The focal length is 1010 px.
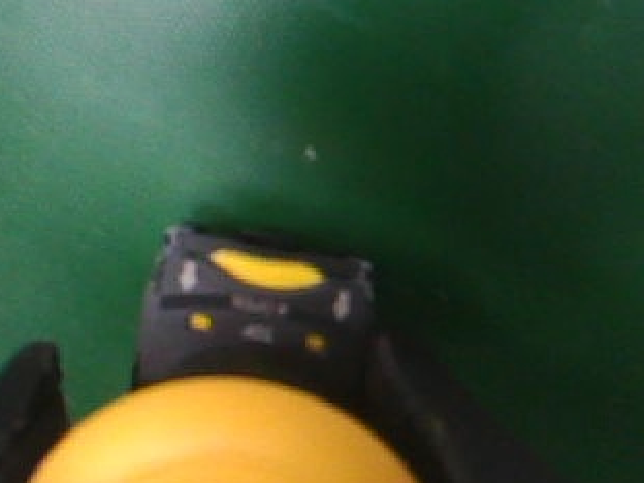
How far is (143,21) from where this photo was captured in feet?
0.49

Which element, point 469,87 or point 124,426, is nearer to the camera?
point 124,426

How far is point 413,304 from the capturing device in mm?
159

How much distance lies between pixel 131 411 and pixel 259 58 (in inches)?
2.94

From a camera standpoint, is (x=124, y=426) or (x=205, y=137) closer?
(x=124, y=426)

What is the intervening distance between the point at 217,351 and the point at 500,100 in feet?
0.21

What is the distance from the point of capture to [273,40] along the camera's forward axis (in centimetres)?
15.0

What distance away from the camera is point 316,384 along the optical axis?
109 mm

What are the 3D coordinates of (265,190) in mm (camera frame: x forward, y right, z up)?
(155, -9, 8)

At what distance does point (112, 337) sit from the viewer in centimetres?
16.2

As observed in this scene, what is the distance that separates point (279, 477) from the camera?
0.280 ft

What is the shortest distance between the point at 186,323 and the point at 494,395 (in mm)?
68

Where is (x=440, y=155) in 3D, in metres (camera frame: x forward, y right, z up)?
(0.153, 0.017, 0.013)

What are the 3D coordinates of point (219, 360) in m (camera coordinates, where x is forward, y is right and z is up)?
(0.108, -0.011, -0.012)

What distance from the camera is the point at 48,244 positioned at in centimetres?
15.9

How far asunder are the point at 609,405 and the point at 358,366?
6.4cm

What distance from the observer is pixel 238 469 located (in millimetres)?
85

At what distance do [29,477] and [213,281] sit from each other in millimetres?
30

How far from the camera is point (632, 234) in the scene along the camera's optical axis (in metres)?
0.15

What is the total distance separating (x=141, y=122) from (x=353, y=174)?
1.32 inches

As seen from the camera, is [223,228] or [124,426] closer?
[124,426]
